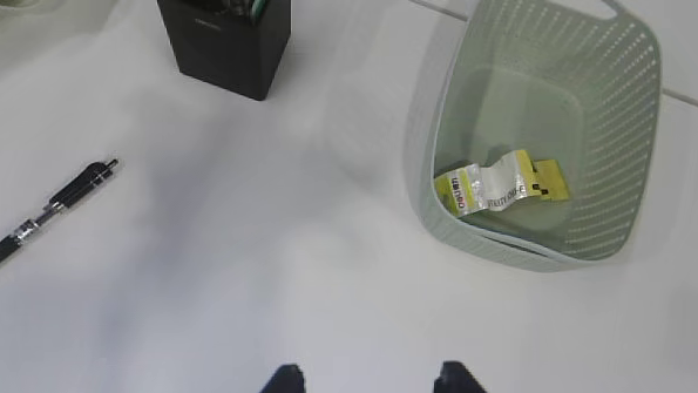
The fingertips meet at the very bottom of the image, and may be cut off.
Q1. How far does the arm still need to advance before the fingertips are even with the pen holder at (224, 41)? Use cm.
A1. Estimated 34.3 cm.

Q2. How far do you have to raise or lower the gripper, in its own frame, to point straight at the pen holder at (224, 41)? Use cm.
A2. The gripper should go 4.4 cm up.

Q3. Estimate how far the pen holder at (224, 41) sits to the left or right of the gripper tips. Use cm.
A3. Best guess: 9.5 cm to the left.

